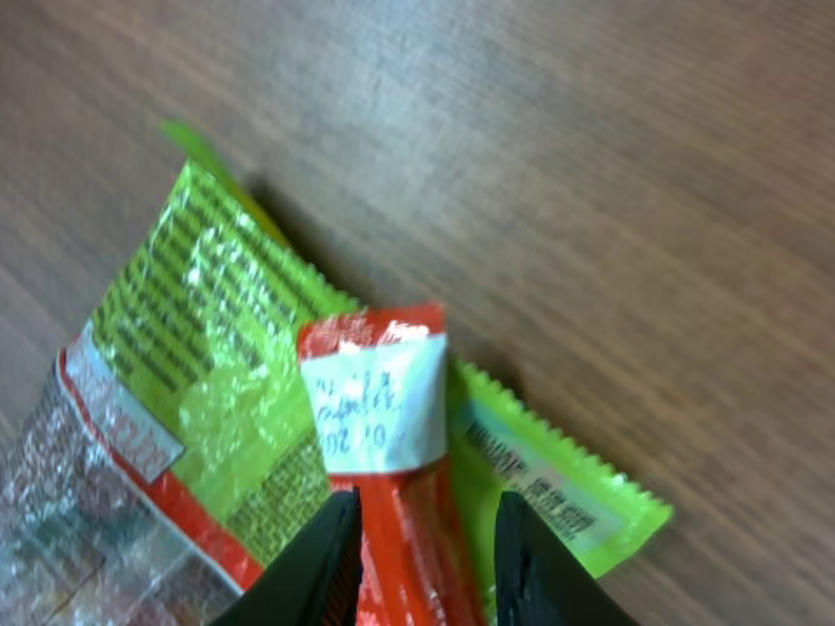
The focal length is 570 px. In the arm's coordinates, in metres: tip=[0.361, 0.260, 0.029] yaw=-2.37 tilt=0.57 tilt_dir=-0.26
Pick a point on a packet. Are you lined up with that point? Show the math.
Packet: at (373, 353)
Where the gripper would land: (458, 488)
Gap right in the image ~ -0.014 m
Gap up in the image ~ 0.027 m
Image right, in the arm's axes = (cos(yaw), sin(yaw)) = (cos(-2.37), sin(-2.37)) = (-0.717, -0.697)
Image up, in the arm's axes = (-sin(yaw), cos(yaw)) = (0.697, -0.717)
Move = gap right * image right + gap up * image up = -0.014 * (-0.717, -0.697) + 0.027 * (0.697, -0.717) = (0.029, -0.010) m
Goal = tip + move = (0.361, 0.260) + (0.029, -0.010) = (0.390, 0.250) m
Length of the move = sqrt(0.029**2 + (-0.010)**2) = 0.031 m
Lined up (within 0.02 m)? 0.031 >= 0.02, so no
